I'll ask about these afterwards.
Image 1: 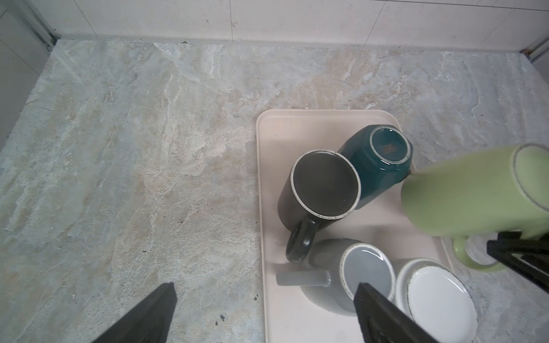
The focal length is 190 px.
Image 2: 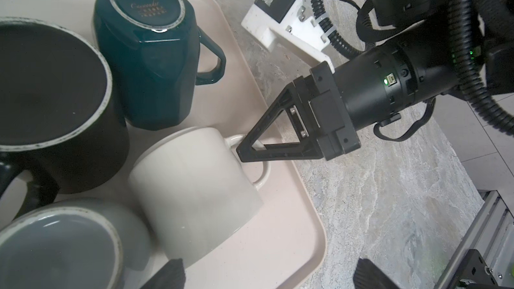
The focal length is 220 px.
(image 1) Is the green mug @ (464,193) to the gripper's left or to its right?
Right
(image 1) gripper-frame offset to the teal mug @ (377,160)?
Right by 11.9 centimetres / up by 1.2 centimetres / forward by 13.0 centimetres
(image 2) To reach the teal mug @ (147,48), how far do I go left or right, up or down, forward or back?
Left by 8.3 centimetres / up by 7.4 centimetres / forward by 9.5 centimetres
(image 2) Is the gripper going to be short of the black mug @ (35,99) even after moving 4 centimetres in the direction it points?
Yes
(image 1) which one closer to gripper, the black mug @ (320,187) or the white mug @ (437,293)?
The black mug
